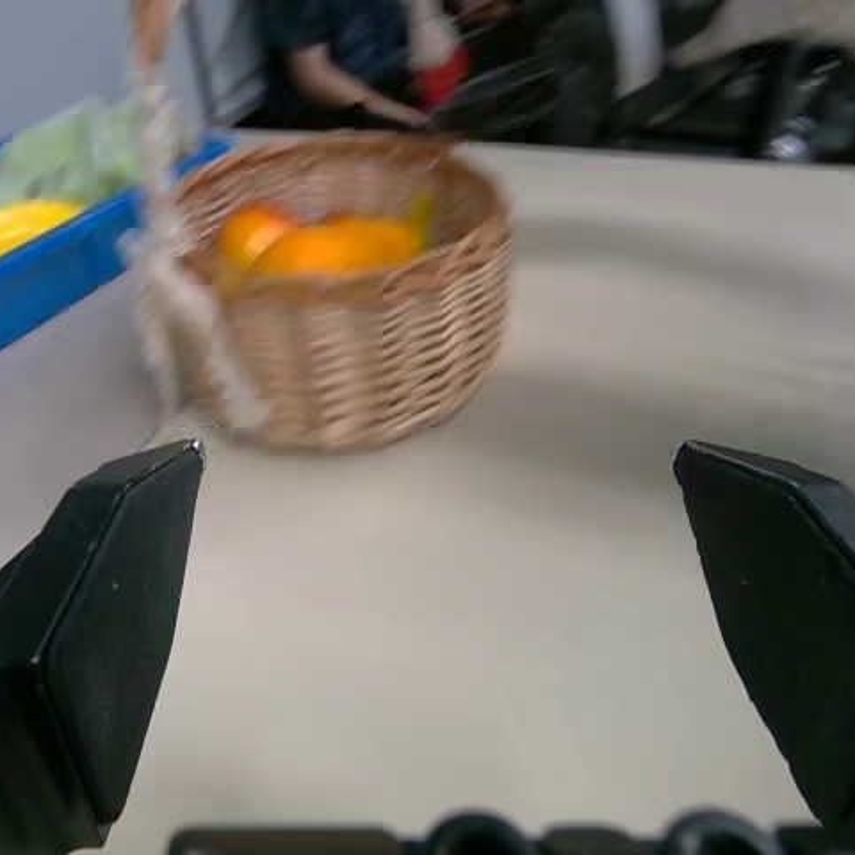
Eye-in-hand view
The basket seen at [357, 360]: how wide? Spell it out. nineteen centimetres
